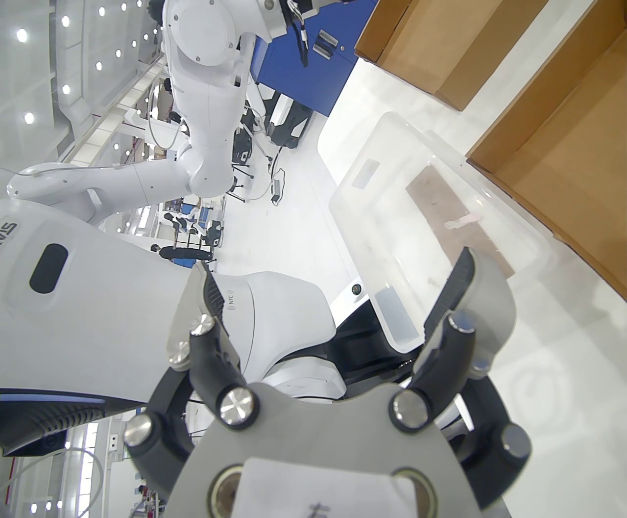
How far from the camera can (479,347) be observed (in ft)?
0.24

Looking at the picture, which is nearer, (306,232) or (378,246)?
(378,246)

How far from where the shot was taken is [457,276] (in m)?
0.09

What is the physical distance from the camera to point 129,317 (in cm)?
28.7

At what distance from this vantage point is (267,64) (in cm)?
117.2

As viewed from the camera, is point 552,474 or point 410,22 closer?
point 552,474

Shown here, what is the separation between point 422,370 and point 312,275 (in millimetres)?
1805

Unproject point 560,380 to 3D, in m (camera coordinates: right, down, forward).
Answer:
(0.245, 0.139, 0.227)

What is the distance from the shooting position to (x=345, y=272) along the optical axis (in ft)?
5.15

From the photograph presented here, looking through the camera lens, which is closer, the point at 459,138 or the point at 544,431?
the point at 544,431

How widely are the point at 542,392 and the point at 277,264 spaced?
7.360 feet

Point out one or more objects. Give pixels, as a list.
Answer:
- clear plastic bin (391, 133)

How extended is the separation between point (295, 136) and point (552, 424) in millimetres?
2666

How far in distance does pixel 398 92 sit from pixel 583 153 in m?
0.34

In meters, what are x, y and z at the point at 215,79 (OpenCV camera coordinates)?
(-0.149, -0.232, 0.311)

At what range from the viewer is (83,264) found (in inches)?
10.58

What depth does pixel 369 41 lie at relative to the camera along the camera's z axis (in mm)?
510

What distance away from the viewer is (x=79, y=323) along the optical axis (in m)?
0.24
